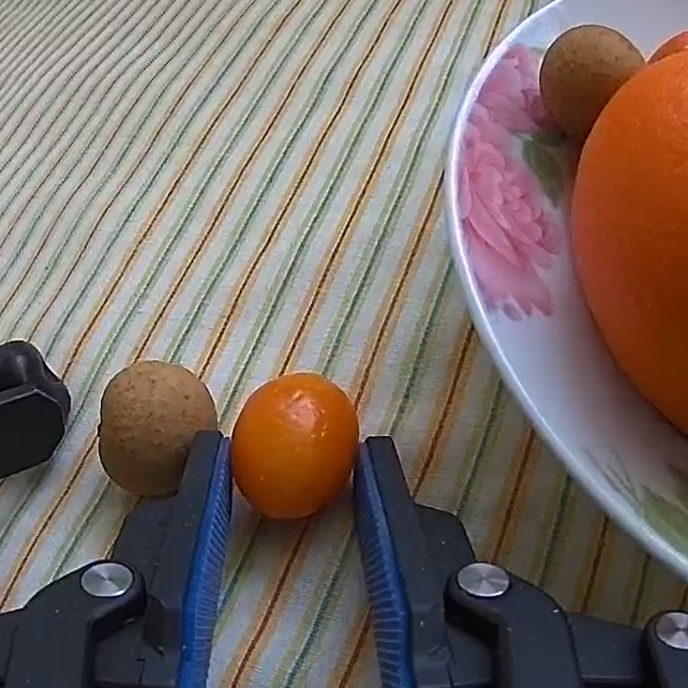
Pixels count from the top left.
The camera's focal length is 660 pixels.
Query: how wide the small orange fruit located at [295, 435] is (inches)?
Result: About 0.9 inches across.
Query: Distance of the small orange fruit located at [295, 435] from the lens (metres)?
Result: Looks like 0.115 metres.
